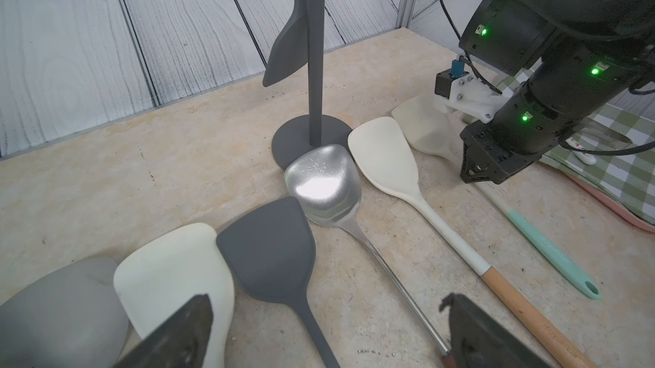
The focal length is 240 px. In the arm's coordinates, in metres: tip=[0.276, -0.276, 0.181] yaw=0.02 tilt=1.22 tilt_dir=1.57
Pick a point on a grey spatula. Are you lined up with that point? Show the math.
Grey spatula: at (266, 245)
Going straight down, the gripper lands at: (313, 361)
Error right in the picture ~ -0.049 m
Error up in the picture ~ 0.085 m
Picture right, in the arm's axes = (cos(yaw), sin(yaw)) = (cos(0.02), sin(0.02)) = (1.000, 0.020)
Picture up, in the arm's axes = (-sin(yaw), cos(yaw)) = (-0.020, 1.000)
Move = error right * picture right + error up * picture up = -0.049 * (1.000, 0.020) + 0.085 * (-0.020, 1.000) = (-0.051, 0.084) m
New position = tip + move = (0.276, -0.276) + (-0.051, 0.084) = (0.225, -0.192) m
Length of the move = sqrt((-0.051)**2 + 0.084**2) = 0.098 m
Lined up (within 0.02 m)? 0.098 >= 0.02, so no
